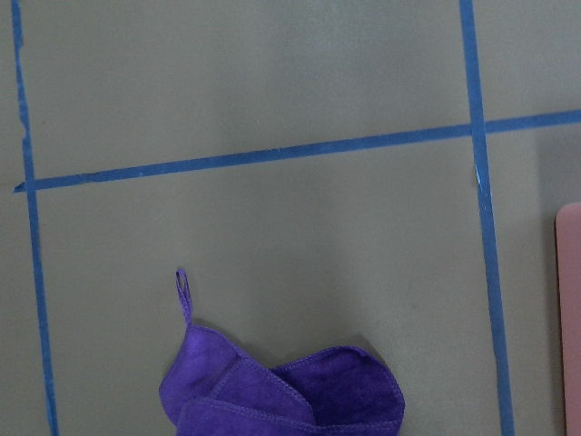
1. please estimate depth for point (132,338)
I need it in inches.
15.1 in
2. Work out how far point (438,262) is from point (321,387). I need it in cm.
14.2 cm
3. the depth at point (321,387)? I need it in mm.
351 mm
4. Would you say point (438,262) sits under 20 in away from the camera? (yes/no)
yes
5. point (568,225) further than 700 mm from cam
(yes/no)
no
